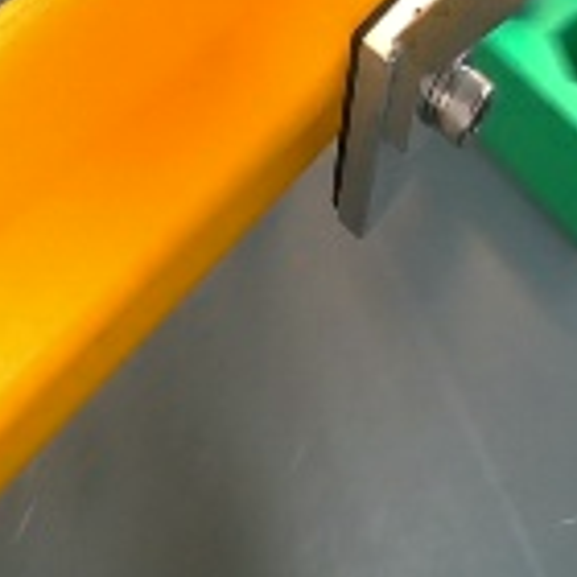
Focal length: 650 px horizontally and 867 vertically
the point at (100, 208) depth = 13 cm.
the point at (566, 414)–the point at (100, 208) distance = 25 cm.
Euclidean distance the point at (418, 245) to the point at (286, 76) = 22 cm.
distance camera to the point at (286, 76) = 14 cm.
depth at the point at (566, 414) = 31 cm.
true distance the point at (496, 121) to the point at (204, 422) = 20 cm.
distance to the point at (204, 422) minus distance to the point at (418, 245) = -5 cm.
